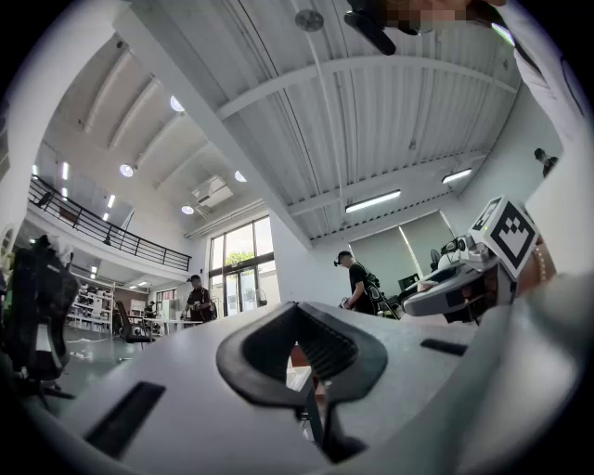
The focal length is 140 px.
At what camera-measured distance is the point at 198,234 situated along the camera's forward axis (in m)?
6.58

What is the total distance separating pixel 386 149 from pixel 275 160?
1851mm

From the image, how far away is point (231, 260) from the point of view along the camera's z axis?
19.536 feet

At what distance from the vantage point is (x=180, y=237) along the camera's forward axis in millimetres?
6078

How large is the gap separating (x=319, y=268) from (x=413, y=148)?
12.438 feet

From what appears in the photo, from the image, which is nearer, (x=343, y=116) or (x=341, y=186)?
(x=343, y=116)

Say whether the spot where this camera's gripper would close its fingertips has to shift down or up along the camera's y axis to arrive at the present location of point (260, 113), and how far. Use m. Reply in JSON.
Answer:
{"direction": "up", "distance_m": 1.420}

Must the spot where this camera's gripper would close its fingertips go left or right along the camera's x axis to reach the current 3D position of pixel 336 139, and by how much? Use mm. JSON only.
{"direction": "right", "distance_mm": 553}

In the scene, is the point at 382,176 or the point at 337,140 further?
the point at 382,176

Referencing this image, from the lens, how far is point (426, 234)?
3.65 metres

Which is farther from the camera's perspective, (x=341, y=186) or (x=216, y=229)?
(x=216, y=229)

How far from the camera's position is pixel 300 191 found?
251.2 cm

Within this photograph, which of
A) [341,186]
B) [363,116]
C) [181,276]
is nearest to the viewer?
[363,116]

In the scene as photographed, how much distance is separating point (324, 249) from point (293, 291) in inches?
65.30

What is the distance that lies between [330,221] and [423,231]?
3.31 metres

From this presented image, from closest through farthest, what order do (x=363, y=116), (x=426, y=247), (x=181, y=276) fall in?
(x=363, y=116), (x=426, y=247), (x=181, y=276)

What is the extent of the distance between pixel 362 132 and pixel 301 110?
93.1 centimetres

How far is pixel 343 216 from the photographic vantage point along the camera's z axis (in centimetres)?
313.7

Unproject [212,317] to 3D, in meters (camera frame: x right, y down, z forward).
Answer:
(-1.629, 1.614, 2.240)

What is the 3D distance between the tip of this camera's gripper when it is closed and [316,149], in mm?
2151

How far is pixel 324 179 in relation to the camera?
7.735ft

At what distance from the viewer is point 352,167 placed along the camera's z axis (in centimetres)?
217.8

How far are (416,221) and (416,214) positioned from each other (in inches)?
9.34

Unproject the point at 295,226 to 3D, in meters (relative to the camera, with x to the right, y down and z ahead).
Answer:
(-0.013, -0.176, 3.084)

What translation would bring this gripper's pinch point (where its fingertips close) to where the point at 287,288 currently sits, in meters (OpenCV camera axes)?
(-0.292, 1.676, 4.159)

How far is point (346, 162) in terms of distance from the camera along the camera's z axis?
2090 mm

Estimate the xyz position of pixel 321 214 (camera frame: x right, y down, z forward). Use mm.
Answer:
(616, -486, 3340)
